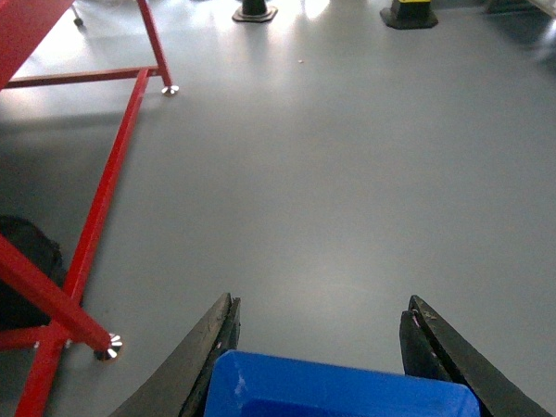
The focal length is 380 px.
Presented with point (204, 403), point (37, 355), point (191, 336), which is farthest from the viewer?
point (37, 355)

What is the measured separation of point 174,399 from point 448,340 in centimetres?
5.8

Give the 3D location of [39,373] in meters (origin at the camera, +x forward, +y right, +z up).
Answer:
(0.890, -0.563, -0.392)

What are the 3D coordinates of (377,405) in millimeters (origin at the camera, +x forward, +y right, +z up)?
(61, 17, -33)

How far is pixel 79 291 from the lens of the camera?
3.452 ft

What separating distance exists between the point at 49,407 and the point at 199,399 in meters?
1.185

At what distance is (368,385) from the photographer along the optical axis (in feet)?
0.206

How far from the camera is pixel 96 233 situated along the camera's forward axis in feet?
3.904

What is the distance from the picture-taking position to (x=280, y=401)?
0.199 feet

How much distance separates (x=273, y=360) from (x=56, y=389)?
1194mm

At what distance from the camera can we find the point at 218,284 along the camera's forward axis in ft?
3.877

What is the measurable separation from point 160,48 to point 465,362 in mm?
1972

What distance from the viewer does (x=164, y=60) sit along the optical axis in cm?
181.9

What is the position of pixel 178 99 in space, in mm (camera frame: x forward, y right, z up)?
(1904, -503, 551)

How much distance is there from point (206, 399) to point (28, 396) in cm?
105.3

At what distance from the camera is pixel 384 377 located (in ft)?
0.210

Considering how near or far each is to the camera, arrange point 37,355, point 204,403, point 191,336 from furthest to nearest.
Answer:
point 37,355
point 191,336
point 204,403

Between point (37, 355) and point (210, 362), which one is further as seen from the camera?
point (37, 355)

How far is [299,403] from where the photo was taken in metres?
0.062

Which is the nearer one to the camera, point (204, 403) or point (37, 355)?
point (204, 403)

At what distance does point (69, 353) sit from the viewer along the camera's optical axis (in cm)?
106.3

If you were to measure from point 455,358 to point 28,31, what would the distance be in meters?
1.051
